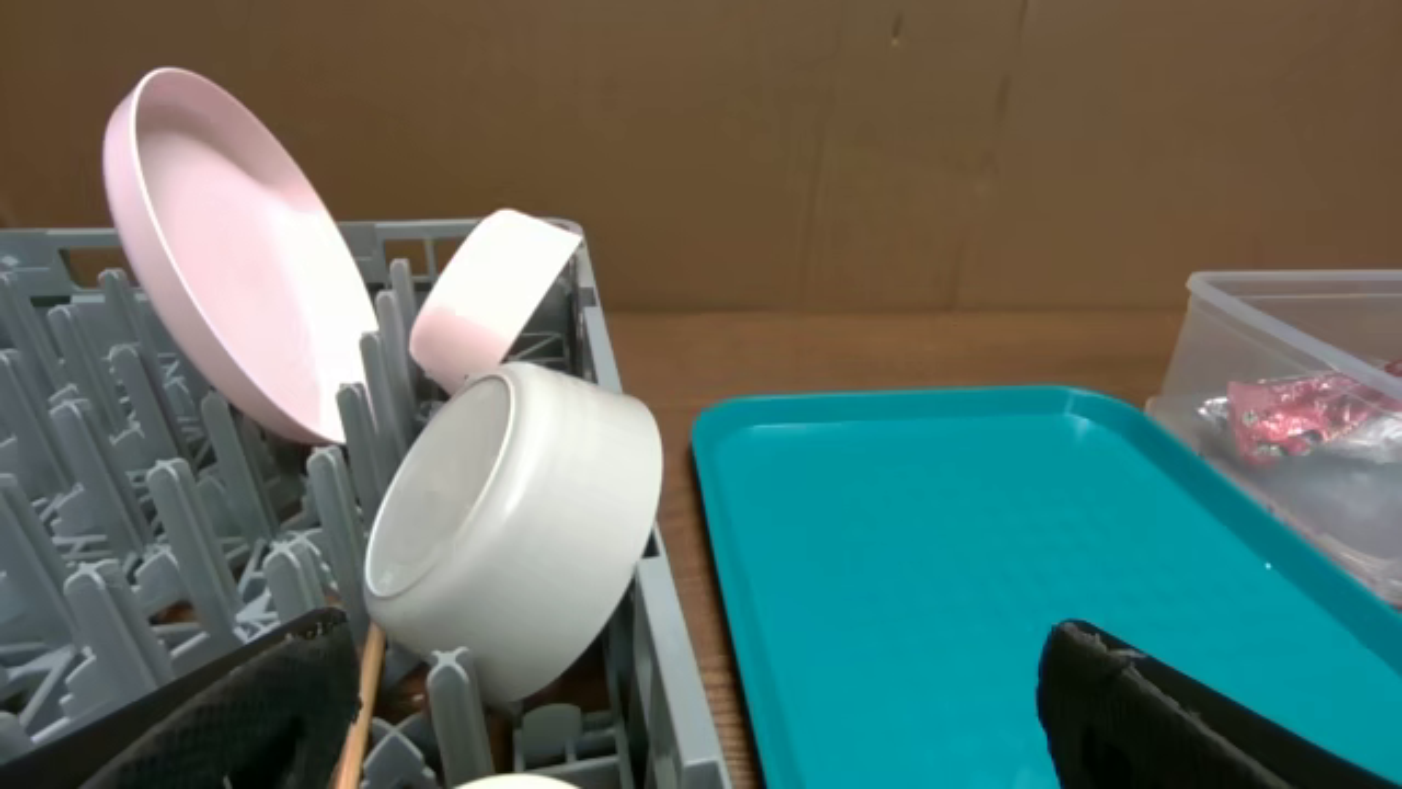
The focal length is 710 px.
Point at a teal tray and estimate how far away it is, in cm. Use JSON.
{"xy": [947, 518], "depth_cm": 38.5}
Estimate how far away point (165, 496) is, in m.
0.25
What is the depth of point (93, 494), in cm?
30.2
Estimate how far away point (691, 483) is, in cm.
40.6
